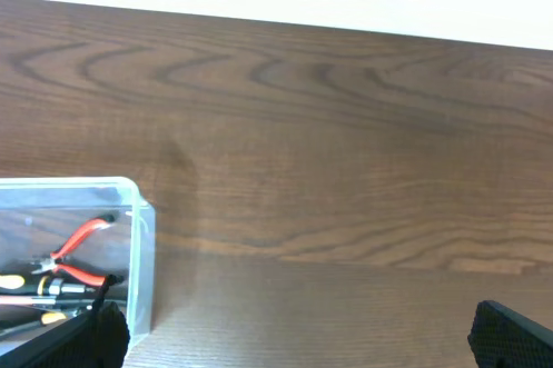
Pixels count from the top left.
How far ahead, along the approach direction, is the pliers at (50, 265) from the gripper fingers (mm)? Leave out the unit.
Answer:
282
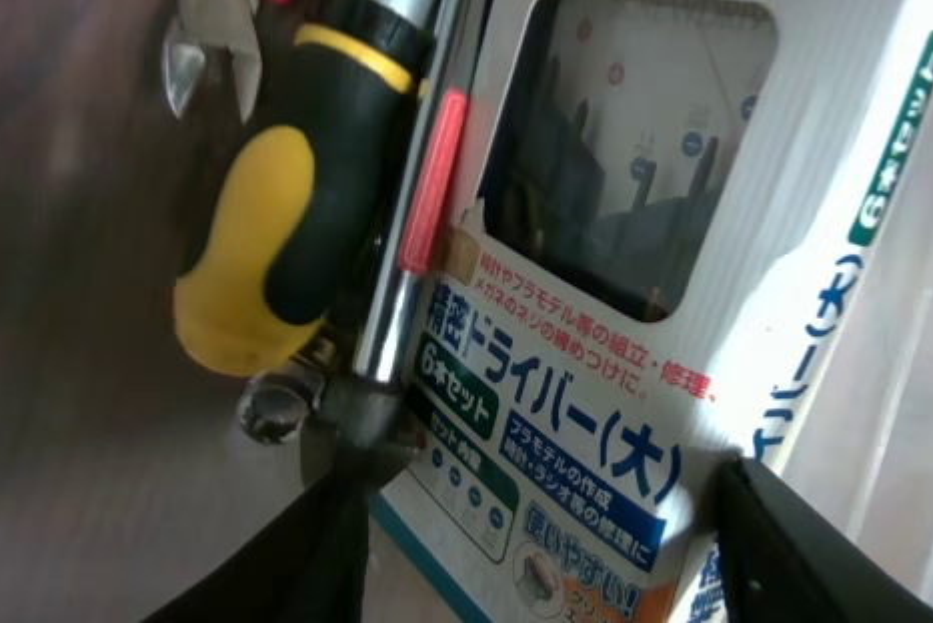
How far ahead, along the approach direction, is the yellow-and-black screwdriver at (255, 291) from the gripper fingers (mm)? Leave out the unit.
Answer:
26
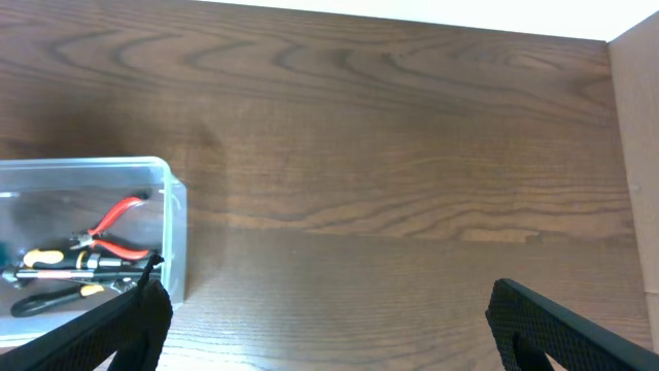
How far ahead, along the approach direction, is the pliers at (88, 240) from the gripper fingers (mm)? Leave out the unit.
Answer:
277
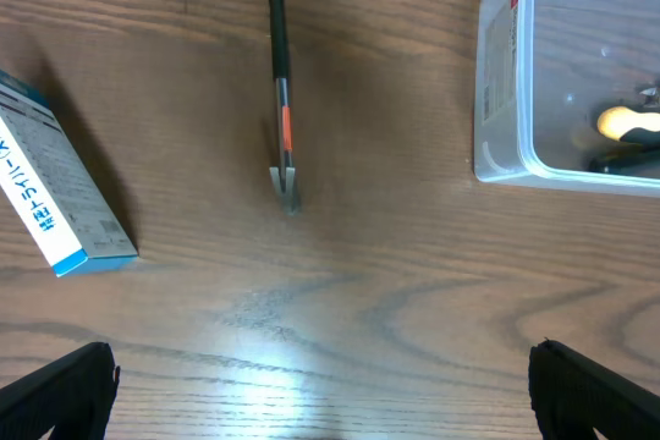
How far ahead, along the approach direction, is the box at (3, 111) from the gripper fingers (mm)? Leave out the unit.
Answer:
168
